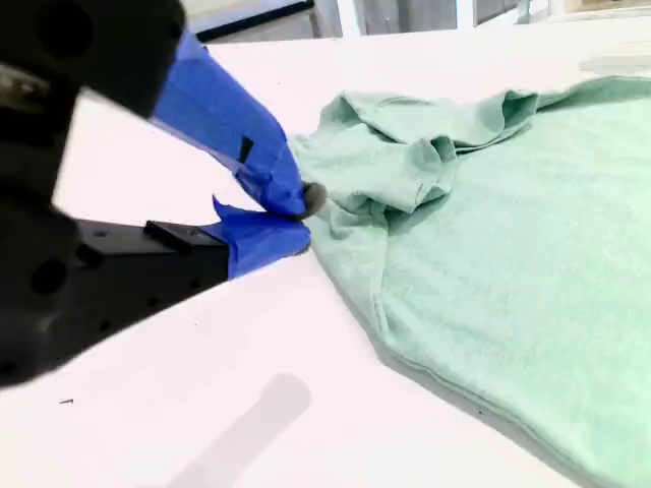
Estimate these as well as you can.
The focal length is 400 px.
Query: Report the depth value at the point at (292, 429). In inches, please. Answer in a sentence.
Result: From the look of it, the point at (292, 429) is 4.3 inches from the camera.
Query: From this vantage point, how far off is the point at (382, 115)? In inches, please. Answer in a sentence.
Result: Along the camera's viewing axis, the point at (382, 115) is 10.4 inches out.
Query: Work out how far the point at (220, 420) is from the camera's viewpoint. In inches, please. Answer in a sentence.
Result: The distance from the camera to the point at (220, 420) is 4.6 inches.
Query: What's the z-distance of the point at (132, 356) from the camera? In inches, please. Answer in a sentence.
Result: The camera's distance to the point at (132, 356) comes out to 5.9 inches.
